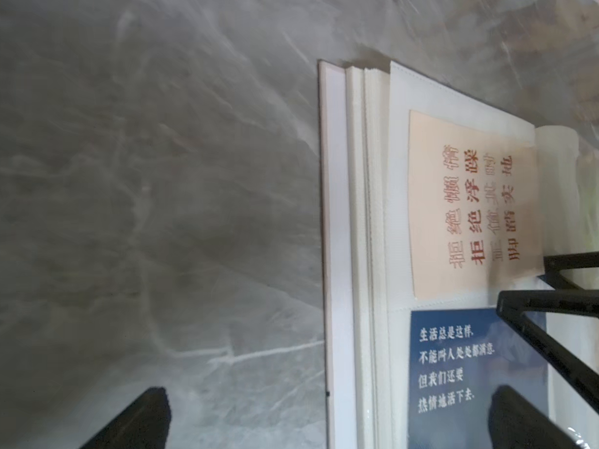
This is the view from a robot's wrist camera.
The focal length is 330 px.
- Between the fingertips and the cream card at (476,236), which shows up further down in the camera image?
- the fingertips
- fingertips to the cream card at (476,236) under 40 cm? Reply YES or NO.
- YES
